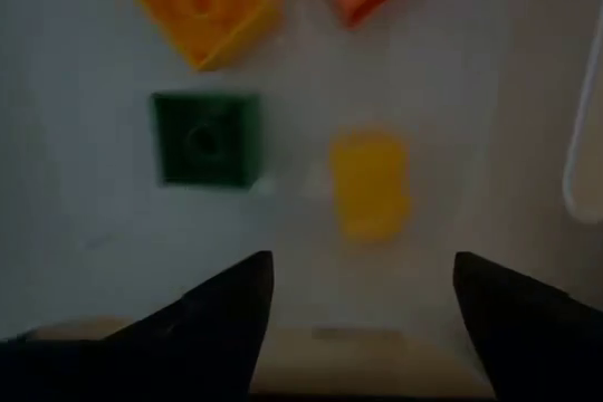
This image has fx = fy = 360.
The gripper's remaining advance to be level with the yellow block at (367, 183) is 1.8 centimetres.
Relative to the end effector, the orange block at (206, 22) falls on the left.
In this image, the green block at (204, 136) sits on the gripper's left.
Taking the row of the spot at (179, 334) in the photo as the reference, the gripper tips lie above it.
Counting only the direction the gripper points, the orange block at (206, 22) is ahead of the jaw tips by 3.5 centimetres.
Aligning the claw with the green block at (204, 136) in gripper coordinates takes 5.6 centimetres left and 3.3 centimetres up.
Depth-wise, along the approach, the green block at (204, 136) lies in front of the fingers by 3.3 centimetres.
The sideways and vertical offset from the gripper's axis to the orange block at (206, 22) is 5.2 centimetres left and 7.0 centimetres up.
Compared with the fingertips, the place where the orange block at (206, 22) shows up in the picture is higher.
